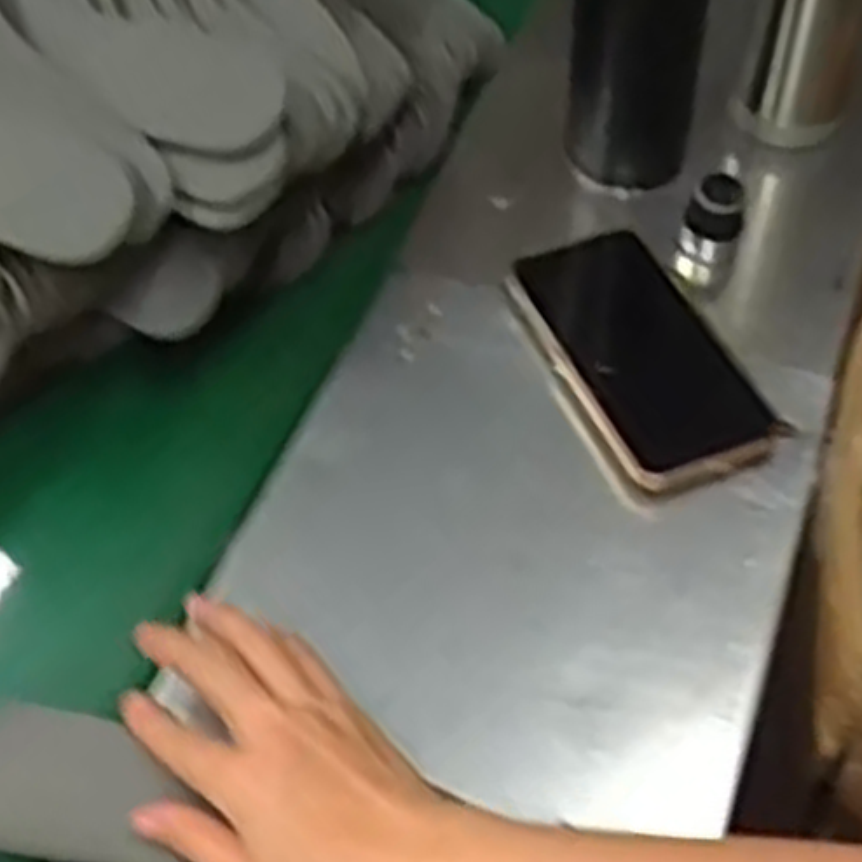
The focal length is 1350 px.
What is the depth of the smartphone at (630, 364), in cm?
67.5
